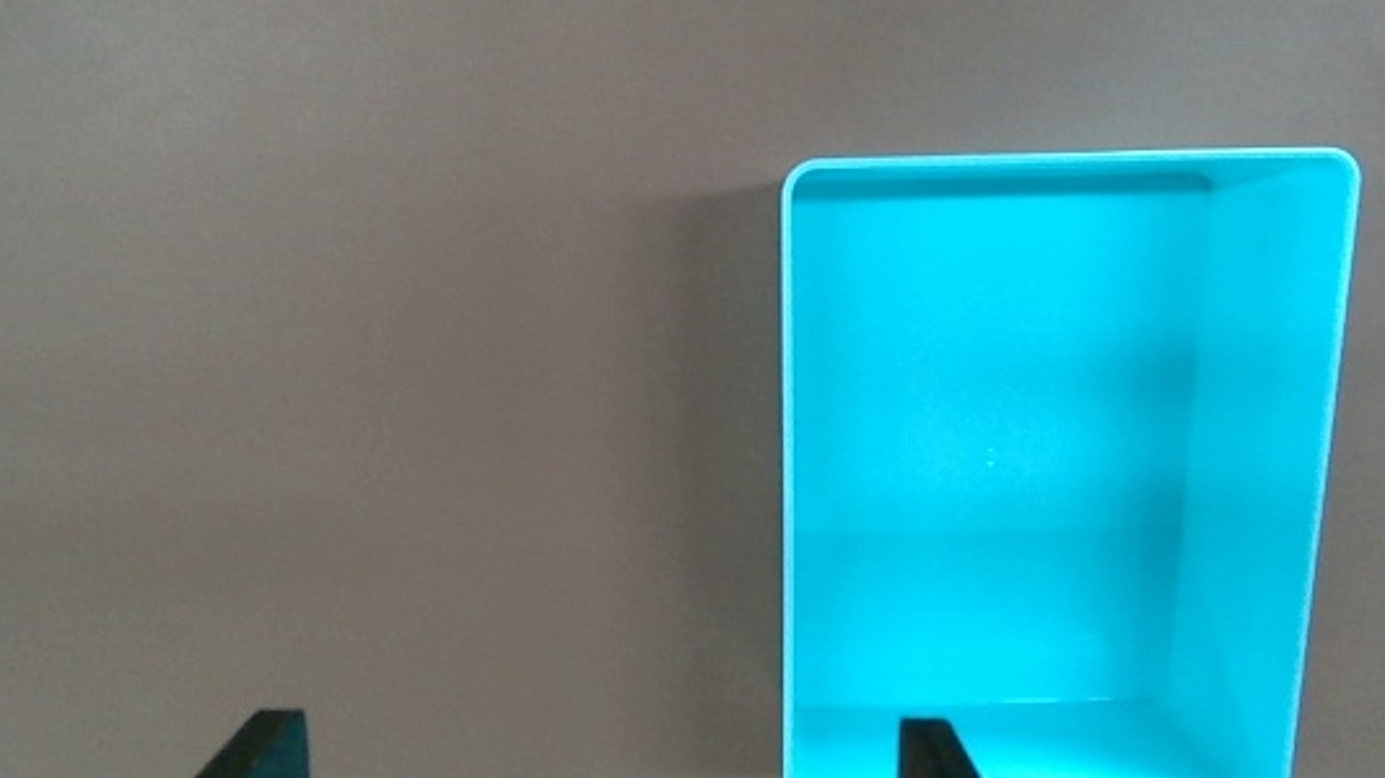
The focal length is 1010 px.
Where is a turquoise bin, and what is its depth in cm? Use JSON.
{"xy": [1062, 364], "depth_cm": 53.1}
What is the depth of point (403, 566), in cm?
55.8
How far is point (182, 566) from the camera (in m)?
0.559
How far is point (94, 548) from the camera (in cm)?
55.7
